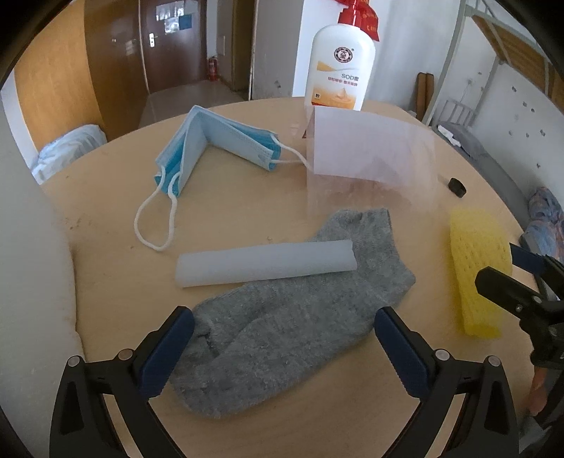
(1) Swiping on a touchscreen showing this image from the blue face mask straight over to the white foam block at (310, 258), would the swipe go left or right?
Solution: right
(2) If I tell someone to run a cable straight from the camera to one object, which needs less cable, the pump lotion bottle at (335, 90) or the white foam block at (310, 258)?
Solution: the white foam block
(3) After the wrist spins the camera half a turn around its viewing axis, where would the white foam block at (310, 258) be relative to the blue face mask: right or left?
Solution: left
